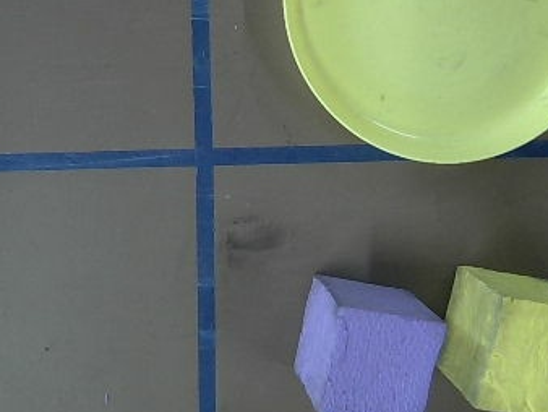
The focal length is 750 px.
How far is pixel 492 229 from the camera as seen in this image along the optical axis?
0.452 m

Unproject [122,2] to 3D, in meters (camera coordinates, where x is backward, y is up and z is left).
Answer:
(-0.399, 0.111, 0.083)

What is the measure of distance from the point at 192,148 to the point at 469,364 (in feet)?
0.627

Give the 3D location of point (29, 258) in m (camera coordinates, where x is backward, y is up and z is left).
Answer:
(-0.419, -0.030, 0.138)

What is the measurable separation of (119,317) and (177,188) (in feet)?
0.270

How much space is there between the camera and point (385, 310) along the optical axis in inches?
15.50

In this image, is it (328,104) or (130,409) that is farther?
(130,409)

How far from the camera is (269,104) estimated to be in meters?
0.421

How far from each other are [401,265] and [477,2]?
6.12 inches

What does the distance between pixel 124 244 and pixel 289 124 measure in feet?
0.381

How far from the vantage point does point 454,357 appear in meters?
0.435

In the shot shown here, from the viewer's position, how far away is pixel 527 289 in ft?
1.390

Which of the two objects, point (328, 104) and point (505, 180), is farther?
point (505, 180)

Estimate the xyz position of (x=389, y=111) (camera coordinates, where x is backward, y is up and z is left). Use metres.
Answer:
(-0.426, 0.054, -0.065)

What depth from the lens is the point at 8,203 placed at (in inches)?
16.18

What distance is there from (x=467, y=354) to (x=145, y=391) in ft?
0.604

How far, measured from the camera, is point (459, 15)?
423 mm

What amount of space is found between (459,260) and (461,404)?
0.295 ft

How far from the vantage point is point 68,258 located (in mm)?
422

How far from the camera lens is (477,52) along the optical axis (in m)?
0.428
